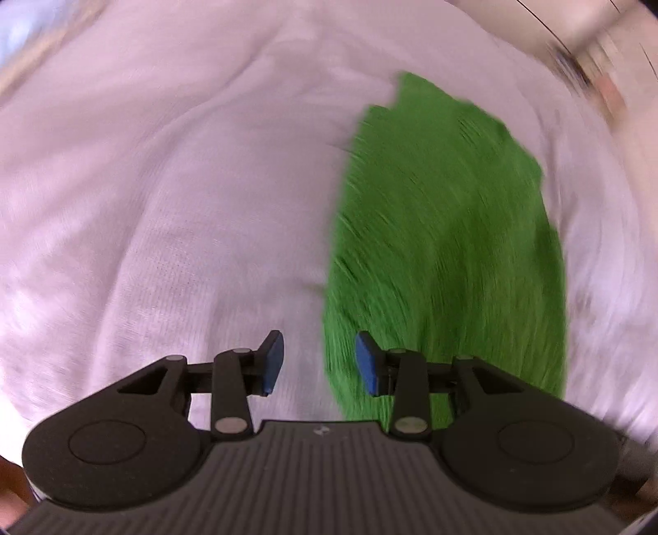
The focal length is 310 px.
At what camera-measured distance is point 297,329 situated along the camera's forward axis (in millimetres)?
219

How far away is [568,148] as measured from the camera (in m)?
0.52

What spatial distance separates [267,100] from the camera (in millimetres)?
290

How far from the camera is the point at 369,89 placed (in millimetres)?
364

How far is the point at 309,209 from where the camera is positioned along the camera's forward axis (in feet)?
0.86

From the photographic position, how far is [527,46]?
125.7 cm

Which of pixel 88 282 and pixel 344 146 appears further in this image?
pixel 344 146

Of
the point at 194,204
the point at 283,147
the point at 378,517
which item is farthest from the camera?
the point at 283,147

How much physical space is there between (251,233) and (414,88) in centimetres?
34.9

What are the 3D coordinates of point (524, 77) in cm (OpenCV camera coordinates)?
(62.2, -57.9, 66.0)

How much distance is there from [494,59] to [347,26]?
560 mm

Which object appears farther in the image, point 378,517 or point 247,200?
point 247,200

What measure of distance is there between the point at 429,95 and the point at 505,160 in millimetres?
162

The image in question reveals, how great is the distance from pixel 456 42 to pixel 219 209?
0.73m

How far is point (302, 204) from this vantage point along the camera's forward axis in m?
0.26

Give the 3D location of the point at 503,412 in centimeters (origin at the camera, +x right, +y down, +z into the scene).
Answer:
(4.3, 3.5, 5.8)

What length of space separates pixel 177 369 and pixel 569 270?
1.987ft

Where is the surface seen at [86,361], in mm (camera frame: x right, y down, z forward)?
(-163, 66, 156)

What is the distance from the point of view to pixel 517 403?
6.0 cm

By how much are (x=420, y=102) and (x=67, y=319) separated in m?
0.48

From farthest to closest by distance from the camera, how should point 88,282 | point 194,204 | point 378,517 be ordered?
point 194,204
point 88,282
point 378,517

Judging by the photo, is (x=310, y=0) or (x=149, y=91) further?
(x=310, y=0)

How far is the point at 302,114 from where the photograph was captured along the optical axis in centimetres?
30.2
